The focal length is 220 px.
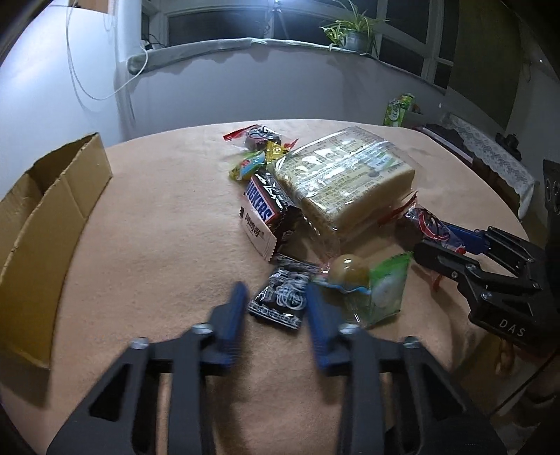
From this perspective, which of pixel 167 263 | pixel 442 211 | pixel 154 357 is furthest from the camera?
pixel 442 211

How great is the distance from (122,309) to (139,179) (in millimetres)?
162

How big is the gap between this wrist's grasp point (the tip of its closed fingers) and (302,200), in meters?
0.062

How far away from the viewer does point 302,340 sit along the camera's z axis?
0.107 m

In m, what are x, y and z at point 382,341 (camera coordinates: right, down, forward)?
(0.044, 0.045, 0.073)

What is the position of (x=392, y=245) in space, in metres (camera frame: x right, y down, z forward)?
(0.097, 0.010, 0.160)

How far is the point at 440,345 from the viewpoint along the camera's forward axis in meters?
0.099

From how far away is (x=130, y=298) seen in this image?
114mm

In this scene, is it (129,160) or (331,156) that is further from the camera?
(129,160)

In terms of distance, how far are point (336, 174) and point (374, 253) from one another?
0.067m

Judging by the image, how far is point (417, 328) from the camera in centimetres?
11.0

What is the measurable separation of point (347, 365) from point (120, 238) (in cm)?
18.2

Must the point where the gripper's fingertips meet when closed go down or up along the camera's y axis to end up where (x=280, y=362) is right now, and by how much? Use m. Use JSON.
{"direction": "down", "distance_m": 0.032}

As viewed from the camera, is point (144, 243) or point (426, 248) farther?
point (144, 243)

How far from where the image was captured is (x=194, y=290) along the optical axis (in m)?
0.124

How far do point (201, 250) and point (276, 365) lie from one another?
91 mm

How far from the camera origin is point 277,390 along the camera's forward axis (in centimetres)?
8.7

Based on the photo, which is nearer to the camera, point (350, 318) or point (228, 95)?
point (350, 318)

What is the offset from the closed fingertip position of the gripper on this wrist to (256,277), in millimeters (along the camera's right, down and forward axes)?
(-12, -7, 4)

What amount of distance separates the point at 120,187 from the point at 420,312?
0.311m

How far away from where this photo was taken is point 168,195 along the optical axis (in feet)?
0.624

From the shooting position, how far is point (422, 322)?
0.112m

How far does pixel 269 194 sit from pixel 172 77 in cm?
70.0

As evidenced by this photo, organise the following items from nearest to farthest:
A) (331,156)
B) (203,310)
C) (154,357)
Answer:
1. (154,357)
2. (203,310)
3. (331,156)

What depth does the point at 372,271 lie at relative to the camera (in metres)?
0.105

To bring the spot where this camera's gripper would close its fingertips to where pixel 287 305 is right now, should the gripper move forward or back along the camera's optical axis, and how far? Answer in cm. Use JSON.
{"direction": "back", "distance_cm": 1.8}

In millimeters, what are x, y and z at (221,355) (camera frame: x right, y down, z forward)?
(-20, 45, 69)
